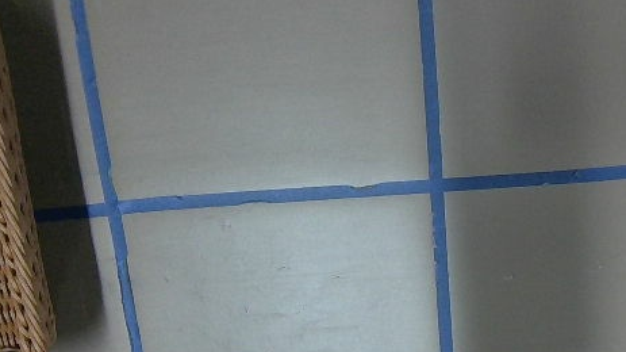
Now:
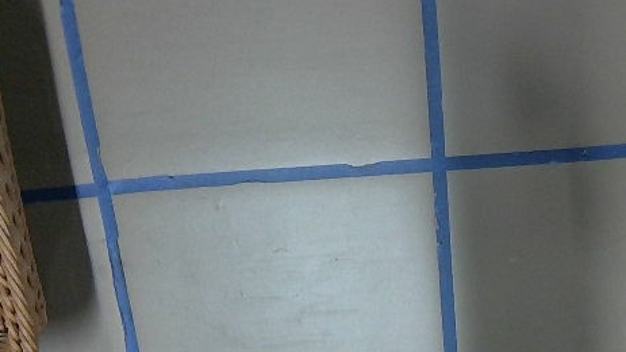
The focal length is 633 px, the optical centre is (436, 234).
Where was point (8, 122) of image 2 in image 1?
[24, 145]
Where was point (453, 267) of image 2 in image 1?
[450, 285]
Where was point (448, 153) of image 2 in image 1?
[445, 175]
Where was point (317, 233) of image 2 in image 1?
[319, 252]
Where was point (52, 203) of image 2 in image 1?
[63, 223]
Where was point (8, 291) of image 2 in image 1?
[22, 307]
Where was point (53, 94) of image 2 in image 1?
[67, 118]
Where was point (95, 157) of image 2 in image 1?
[106, 178]
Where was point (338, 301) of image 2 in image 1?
[339, 317]
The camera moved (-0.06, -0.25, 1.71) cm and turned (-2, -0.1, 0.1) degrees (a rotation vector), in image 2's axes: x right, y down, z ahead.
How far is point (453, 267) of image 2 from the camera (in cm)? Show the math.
In image 1: (450, 285)
Lens distortion: small
With the camera's turn undone = (450, 285) rotated by (2, 0.1, -0.1) degrees = (451, 263)
Shift in y = 263 - 267 = -4 px, too small to triangulate
Depth by eye ≈ 45.7 cm
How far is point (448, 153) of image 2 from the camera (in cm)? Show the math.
In image 1: (445, 175)
Lens distortion: small
With the camera's turn undone = (445, 175) rotated by (2, 0.1, -0.1) degrees = (446, 153)
Shift in x = 446 - 448 = -2 px, too small to triangulate
Depth by eye ≈ 43.7 cm
